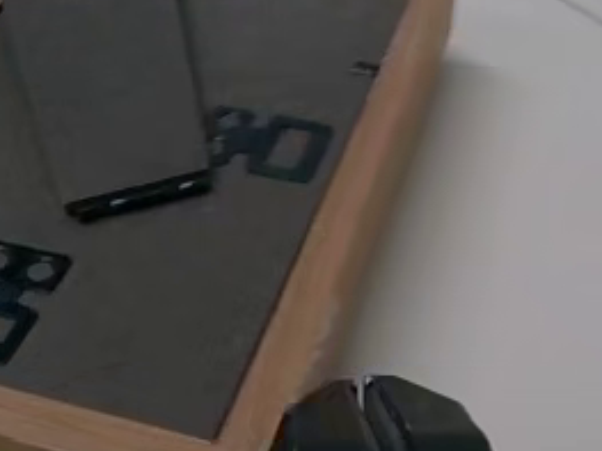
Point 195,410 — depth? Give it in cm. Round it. Roughly 15 cm from the viewpoint.
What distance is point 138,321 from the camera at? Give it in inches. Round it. Close to 6 in.
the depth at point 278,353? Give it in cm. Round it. I'd estimate 15 cm.
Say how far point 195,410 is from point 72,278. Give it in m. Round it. That's roughly 0.04 m.
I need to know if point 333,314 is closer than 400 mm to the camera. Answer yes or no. yes
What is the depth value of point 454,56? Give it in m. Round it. 0.27 m, roughly.
